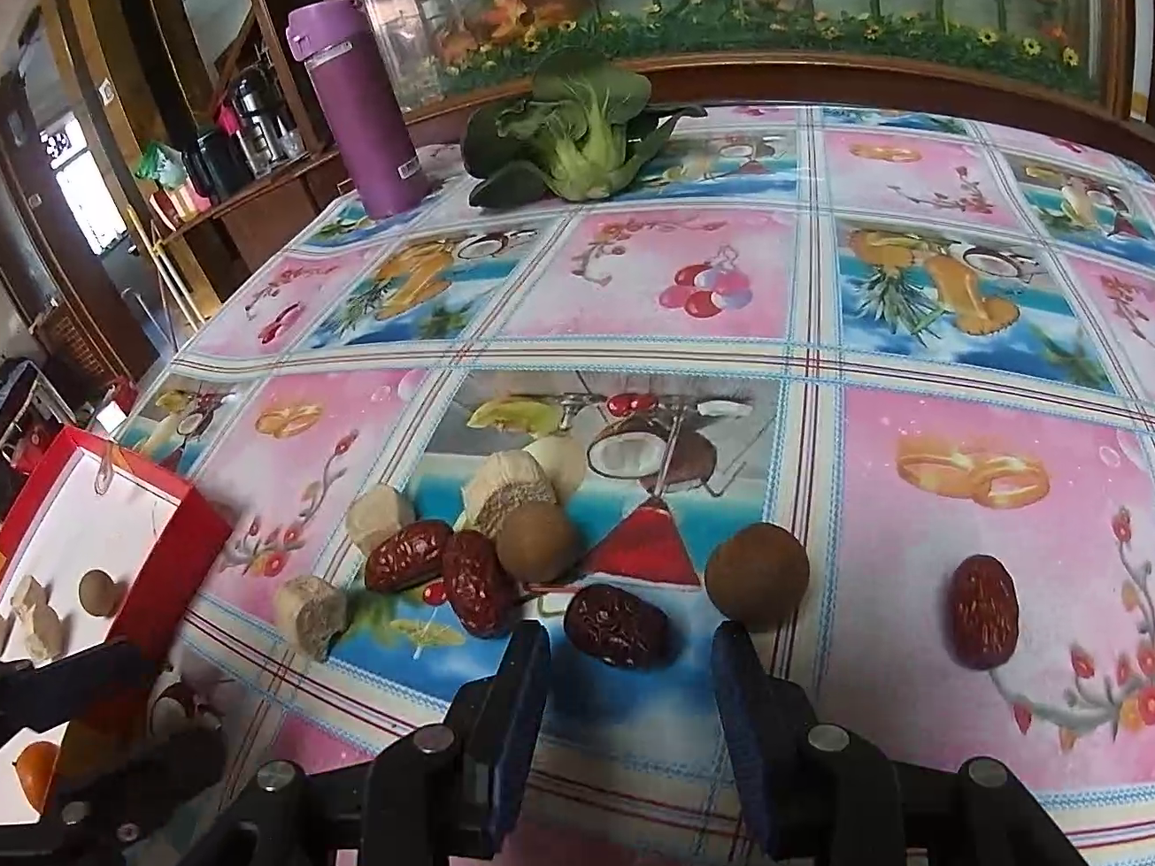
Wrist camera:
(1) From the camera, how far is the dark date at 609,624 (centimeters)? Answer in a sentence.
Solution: The photo places the dark date at 609,624 at a depth of 12cm.
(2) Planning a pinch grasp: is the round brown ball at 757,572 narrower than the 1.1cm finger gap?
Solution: no
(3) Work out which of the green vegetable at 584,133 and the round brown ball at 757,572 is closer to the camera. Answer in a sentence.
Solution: Looking at the green vegetable at 584,133 and the round brown ball at 757,572, what sits nearer the lens is the round brown ball.
